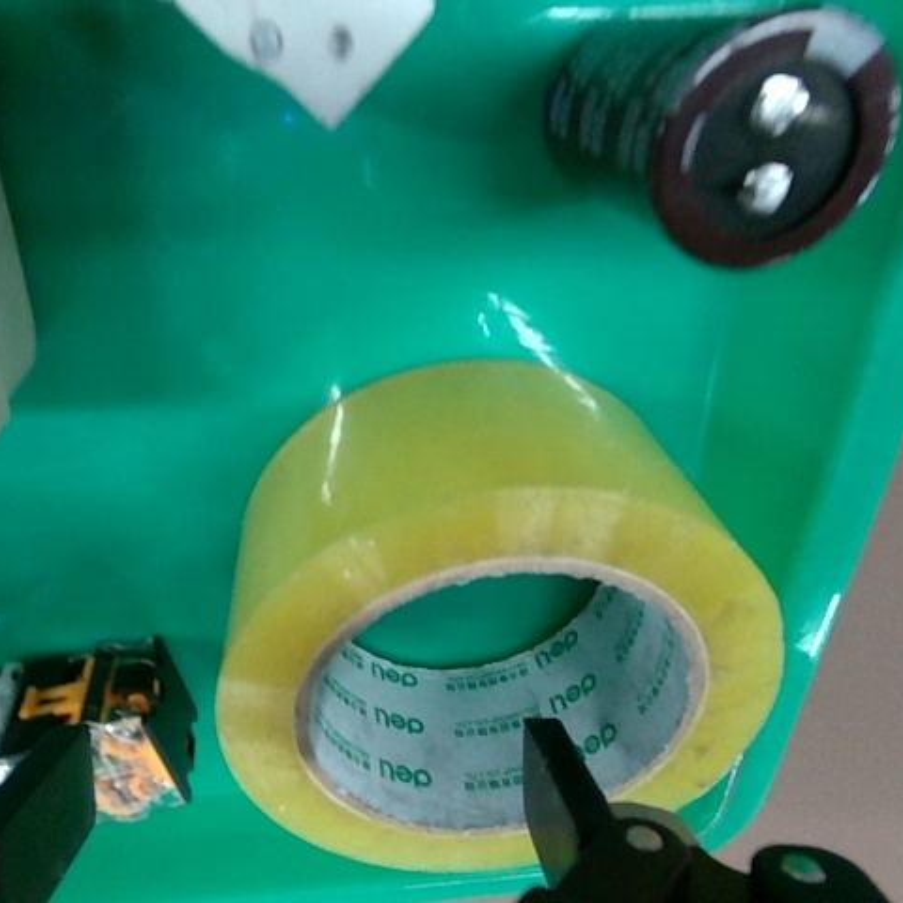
Is the tape at pixel 454,475 right of the gripper or left of it?

right

need to line the fingers up with the green tray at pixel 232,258, which way, left or right?

left

Estimate the distance between the camera and the tape at pixel 454,475.

4.6 in

wrist cam: the green tray above or below the jaws' center line, how far

up by 4.0 in

